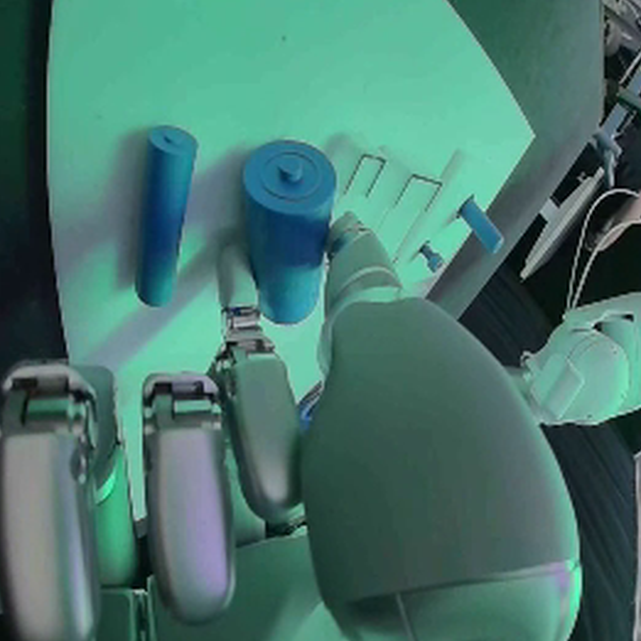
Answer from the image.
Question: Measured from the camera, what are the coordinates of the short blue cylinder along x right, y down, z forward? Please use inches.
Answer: (-0.4, -1.6, 4.1)

